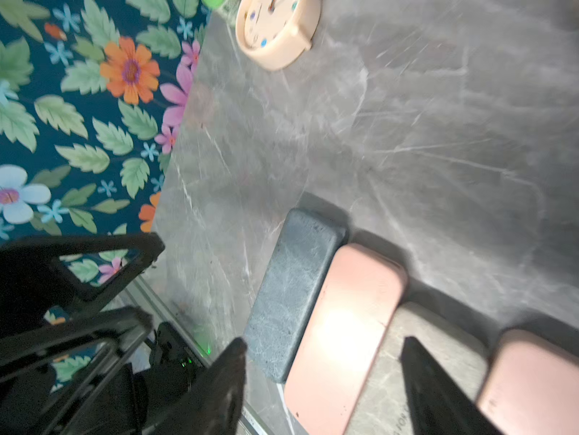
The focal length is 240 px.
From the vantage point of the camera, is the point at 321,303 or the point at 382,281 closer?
the point at 382,281

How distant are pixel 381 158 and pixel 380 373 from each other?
0.600ft

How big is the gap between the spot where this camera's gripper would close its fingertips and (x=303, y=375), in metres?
0.169

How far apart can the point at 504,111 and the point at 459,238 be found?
10.4 cm

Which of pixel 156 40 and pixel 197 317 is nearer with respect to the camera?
pixel 197 317

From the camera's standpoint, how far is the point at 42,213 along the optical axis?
1.576ft

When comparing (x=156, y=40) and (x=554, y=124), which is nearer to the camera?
(x=554, y=124)

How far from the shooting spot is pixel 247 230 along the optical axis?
35.2 cm

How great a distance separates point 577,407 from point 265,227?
29.9cm

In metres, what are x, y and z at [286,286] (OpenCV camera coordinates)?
(-0.002, 0.068, 0.258)

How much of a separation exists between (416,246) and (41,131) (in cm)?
60.1

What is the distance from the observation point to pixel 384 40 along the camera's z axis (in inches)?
10.06

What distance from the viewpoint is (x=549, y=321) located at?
0.505ft

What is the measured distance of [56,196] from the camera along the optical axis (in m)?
0.487

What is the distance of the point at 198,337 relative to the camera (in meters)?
0.392

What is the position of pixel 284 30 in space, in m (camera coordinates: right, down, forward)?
(-0.005, -0.215, 0.299)

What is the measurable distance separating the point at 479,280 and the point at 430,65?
190mm

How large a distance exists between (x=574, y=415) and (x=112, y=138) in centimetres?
68.7

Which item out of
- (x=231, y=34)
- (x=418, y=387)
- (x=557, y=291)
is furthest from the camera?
(x=231, y=34)

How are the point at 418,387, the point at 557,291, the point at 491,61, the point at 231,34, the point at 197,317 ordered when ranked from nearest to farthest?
the point at 418,387 → the point at 557,291 → the point at 491,61 → the point at 197,317 → the point at 231,34

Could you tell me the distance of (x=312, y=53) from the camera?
0.316 metres

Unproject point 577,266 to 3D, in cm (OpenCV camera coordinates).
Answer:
(19.8, 3.2, 14.8)

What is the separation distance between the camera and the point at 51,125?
45.4 centimetres

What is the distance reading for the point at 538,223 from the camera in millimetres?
162

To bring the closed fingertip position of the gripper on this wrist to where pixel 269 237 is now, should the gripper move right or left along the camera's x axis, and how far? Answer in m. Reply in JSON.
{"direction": "left", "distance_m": 0.034}

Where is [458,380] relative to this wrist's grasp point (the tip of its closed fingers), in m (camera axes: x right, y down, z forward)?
(0.106, 0.057, 0.063)

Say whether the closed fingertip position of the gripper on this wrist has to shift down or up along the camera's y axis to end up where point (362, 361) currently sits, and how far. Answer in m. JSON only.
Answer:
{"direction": "down", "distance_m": 0.064}
